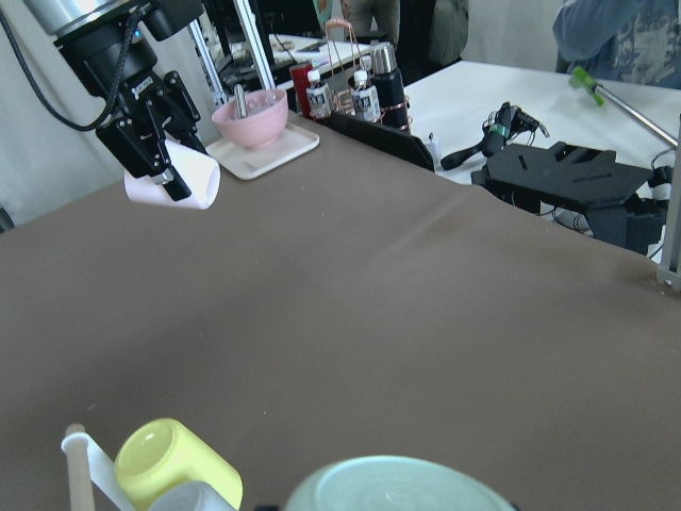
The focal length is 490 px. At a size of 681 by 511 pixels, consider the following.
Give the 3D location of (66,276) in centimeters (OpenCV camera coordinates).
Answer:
(-54.0, 4.4, 96.5)

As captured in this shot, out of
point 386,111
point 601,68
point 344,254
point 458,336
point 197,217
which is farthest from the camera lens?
point 601,68

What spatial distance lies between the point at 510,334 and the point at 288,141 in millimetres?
832

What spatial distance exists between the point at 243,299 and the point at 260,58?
0.895 m

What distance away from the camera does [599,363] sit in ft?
1.665

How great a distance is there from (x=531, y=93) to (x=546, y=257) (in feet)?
2.842

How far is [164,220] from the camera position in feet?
3.451

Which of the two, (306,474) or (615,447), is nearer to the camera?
(615,447)

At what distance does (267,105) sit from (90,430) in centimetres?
93.4

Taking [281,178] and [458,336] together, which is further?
[281,178]

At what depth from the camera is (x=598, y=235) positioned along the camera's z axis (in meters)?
0.692

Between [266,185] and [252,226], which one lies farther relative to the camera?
[266,185]

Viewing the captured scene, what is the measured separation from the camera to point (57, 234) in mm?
1143

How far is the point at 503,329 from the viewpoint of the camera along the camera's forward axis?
1.892 ft

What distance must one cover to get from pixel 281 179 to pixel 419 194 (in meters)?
0.340

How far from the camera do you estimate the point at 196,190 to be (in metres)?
0.500

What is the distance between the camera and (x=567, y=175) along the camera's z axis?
0.762 metres

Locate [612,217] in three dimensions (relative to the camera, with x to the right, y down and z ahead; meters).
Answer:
(0.374, -0.050, 0.680)

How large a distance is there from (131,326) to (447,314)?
48.9cm

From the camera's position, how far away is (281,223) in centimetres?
91.9

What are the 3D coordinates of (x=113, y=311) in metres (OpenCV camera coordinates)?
(-0.380, 0.096, 0.819)

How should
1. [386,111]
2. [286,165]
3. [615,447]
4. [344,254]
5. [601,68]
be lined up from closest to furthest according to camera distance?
[615,447] → [344,254] → [286,165] → [386,111] → [601,68]

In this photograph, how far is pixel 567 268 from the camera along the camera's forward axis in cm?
62.9
